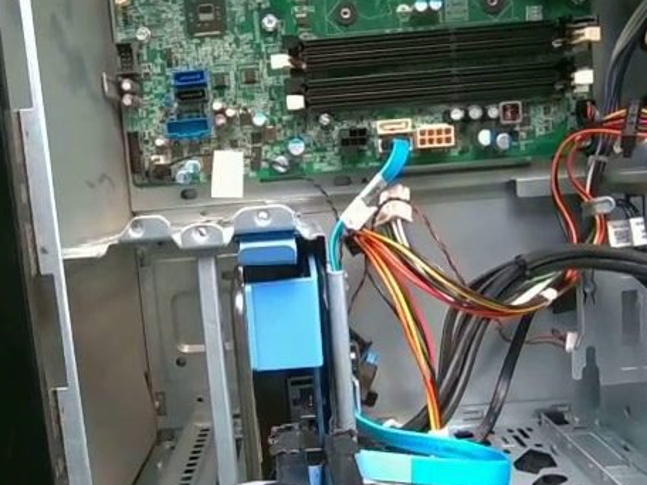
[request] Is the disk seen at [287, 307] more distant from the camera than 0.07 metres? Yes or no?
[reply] Yes.
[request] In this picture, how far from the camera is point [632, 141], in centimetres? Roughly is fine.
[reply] It's about 27 centimetres away.
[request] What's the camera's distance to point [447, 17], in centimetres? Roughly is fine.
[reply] Around 30 centimetres.
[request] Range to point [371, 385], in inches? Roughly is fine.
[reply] It's about 13 inches away.
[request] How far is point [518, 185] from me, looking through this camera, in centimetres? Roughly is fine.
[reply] It's 31 centimetres away.
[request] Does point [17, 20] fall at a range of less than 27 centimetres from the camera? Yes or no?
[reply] Yes.
